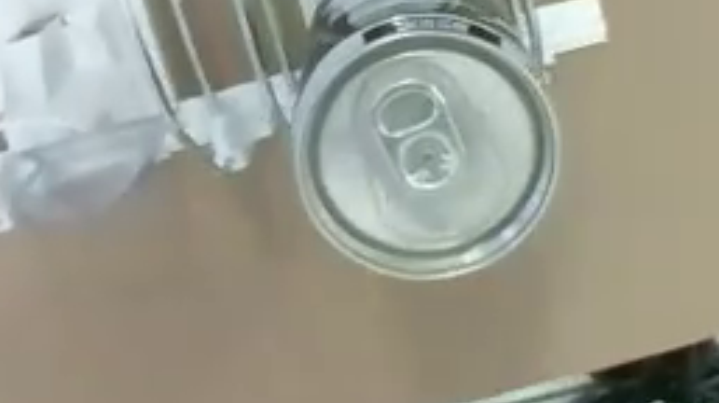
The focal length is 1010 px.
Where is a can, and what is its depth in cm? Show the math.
Location: (423, 127)
Endpoints: (295, 116), (552, 116)
Apparent size = 552 − 295 = 257 px
Actual size ≈ 5.2 cm
Distance from the camera = focal length × actual size ÷ apparent size = 1010 × 5.2 ÷ 257 = 20.4 cm
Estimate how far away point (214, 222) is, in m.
0.37
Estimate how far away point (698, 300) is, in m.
0.38
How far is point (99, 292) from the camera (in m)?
0.38
